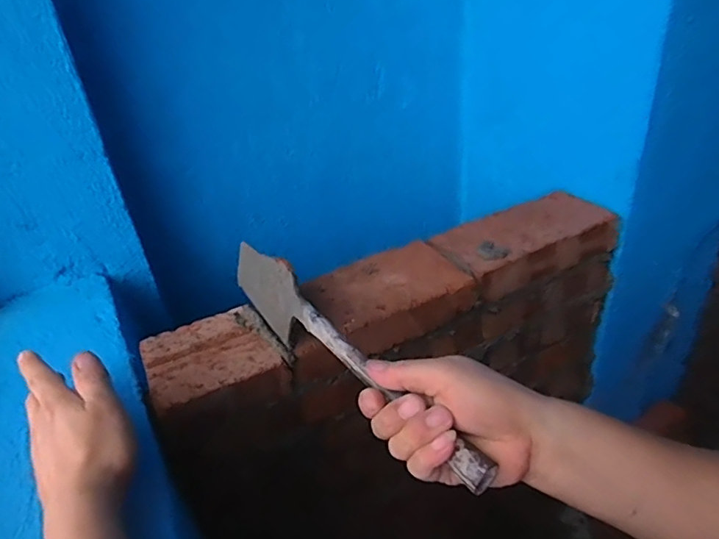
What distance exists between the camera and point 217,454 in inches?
37.72

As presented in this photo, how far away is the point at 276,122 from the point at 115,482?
54.8 cm

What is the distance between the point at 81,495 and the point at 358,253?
60.1 cm

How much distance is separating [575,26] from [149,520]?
2.447ft

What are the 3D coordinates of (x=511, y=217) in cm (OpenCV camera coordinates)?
(19.2, -6.6, 69.3)

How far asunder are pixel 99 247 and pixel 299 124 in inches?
12.74

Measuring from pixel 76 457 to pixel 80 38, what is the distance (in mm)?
480

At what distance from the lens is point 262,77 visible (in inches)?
29.35

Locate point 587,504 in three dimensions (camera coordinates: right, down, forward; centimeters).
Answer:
(15.0, 15.5, 36.1)

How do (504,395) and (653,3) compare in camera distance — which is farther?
(653,3)

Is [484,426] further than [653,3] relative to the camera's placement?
No

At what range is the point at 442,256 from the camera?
0.64m

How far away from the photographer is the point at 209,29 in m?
0.69

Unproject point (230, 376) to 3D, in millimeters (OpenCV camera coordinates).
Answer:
(-119, 98, 502)

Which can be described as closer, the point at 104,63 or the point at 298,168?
the point at 104,63

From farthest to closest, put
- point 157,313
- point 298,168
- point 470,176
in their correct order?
point 470,176, point 298,168, point 157,313

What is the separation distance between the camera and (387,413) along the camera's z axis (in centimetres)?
37.3

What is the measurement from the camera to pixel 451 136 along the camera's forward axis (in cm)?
89.7

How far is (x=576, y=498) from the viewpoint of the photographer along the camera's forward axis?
36.1 cm

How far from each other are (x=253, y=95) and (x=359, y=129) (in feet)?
0.57

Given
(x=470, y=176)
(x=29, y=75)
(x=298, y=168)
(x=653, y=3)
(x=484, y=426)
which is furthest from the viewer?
(x=470, y=176)

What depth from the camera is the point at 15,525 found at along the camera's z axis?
39.9cm

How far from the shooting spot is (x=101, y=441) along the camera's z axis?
371mm
